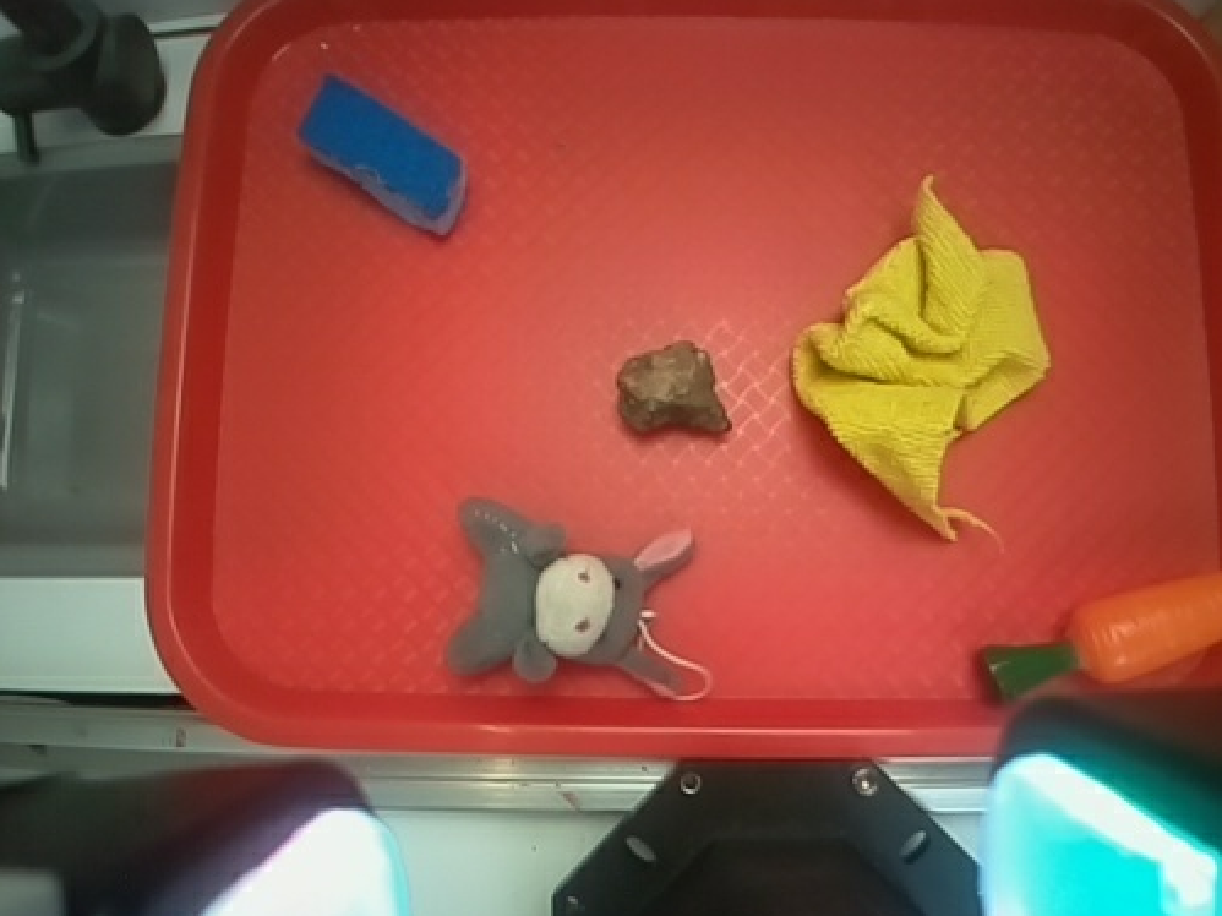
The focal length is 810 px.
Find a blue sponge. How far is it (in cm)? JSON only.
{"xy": [383, 150], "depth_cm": 28.4}
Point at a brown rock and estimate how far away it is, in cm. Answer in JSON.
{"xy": [669, 385], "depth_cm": 26.7}
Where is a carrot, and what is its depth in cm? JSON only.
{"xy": [1174, 620], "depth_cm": 27.2}
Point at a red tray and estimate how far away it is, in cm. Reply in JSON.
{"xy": [716, 718], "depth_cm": 28.1}
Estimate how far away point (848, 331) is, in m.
0.27
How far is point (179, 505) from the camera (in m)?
0.28
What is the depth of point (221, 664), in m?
0.28
